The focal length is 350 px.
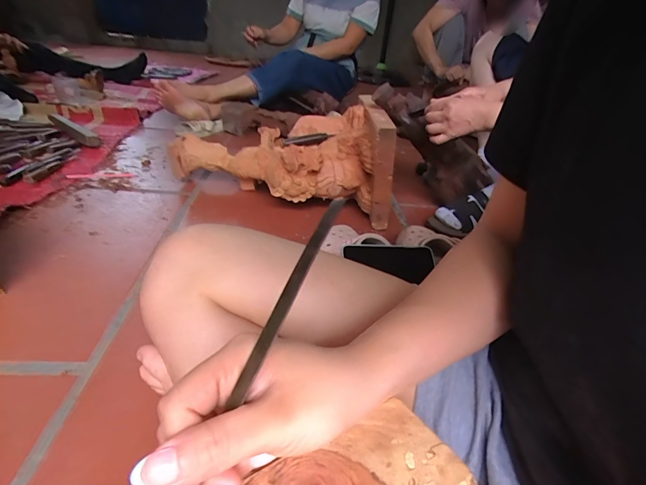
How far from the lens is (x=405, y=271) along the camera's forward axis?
56.4 cm

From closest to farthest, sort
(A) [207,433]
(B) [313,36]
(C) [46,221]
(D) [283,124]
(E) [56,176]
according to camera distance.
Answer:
(A) [207,433]
(C) [46,221]
(E) [56,176]
(D) [283,124]
(B) [313,36]

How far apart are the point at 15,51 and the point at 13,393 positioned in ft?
6.57

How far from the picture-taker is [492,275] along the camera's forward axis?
0.925 ft

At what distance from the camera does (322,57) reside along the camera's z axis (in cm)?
170.9

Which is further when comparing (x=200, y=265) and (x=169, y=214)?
(x=169, y=214)

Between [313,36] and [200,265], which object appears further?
[313,36]

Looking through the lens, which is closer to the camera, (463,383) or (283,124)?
(463,383)

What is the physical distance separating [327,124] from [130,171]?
54.9cm

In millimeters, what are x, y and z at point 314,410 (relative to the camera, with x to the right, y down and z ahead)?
(-4, 83, 172)

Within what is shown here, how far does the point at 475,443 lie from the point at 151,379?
0.33 metres

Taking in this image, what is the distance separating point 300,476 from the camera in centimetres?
18.3

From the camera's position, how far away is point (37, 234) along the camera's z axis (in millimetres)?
662

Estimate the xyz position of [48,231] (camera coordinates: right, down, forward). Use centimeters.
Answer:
(-53.9, -2.1, 67.7)

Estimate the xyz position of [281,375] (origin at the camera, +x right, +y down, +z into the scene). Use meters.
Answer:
(-0.022, 0.068, 0.177)

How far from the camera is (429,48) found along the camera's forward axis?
1.71 m

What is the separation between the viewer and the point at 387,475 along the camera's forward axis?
0.19 metres

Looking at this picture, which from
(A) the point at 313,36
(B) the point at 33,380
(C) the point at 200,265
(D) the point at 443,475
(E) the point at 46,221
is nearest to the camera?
(D) the point at 443,475

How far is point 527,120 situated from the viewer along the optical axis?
266 mm

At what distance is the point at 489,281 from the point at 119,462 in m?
0.39

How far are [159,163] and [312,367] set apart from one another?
99.8cm

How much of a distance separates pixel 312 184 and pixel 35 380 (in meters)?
0.56

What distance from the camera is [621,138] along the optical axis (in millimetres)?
189
